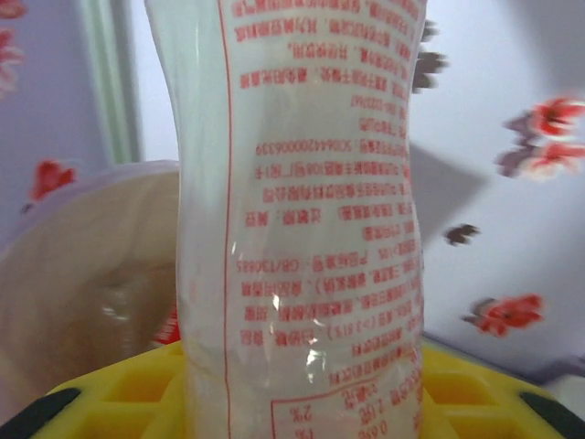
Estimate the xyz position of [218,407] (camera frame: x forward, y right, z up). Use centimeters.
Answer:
(6.2, -1.3, -3.2)

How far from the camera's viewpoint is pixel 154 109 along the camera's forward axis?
465mm

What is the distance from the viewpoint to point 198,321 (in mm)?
64

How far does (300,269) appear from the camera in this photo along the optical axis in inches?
2.32

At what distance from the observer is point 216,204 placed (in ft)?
0.204

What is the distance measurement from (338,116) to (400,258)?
2.8 cm

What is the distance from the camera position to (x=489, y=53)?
1.034ft

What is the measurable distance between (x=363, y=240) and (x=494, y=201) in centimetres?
41.4

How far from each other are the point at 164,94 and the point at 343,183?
1.454 ft

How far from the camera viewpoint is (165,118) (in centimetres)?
47.1

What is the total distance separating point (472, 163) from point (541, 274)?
0.197 metres

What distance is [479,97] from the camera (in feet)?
1.120

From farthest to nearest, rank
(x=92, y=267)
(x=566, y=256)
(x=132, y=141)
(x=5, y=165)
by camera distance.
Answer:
1. (x=132, y=141)
2. (x=566, y=256)
3. (x=5, y=165)
4. (x=92, y=267)

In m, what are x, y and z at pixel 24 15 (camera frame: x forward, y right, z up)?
(0.316, -0.238, 0.181)

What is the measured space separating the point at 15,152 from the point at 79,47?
0.132 meters

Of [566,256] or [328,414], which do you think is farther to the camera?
[566,256]

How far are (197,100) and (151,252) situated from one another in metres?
0.320

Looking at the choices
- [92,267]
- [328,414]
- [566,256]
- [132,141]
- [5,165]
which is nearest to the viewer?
[328,414]

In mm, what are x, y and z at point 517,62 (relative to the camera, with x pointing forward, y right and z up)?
(313, 199, 138)

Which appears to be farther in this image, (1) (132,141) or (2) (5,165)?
(1) (132,141)

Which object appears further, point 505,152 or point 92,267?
point 505,152

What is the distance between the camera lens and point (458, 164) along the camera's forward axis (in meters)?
0.393

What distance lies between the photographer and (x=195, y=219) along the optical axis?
6.5cm
